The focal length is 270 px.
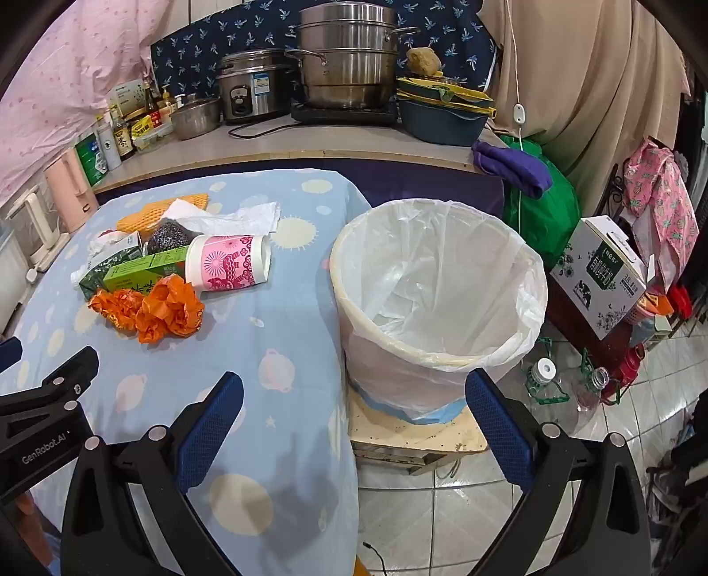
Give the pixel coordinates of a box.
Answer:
(606,270)

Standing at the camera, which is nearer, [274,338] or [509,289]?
[274,338]

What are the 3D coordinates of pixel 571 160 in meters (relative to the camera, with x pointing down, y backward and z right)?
(-0.547, -0.733, 0.860)

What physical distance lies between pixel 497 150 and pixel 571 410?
2.371ft

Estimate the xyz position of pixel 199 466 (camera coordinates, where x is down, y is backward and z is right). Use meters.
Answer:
(0.054, -0.066, -0.051)

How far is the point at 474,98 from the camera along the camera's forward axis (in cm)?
43.0

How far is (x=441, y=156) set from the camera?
479 millimetres

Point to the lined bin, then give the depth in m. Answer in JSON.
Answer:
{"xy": [438, 301], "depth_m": 0.457}

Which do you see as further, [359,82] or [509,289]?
[359,82]

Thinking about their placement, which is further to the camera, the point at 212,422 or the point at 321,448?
the point at 321,448

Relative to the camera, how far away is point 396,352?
0.21 meters

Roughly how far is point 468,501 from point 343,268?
2.929 feet

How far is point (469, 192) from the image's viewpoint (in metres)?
0.61

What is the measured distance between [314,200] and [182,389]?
32.4 cm

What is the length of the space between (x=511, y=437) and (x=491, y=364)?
0.477 feet

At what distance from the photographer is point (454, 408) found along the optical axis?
0.972ft

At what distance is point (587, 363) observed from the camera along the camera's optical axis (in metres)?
0.52

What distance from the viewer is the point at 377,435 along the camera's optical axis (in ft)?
1.30

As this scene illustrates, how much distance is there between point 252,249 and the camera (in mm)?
257
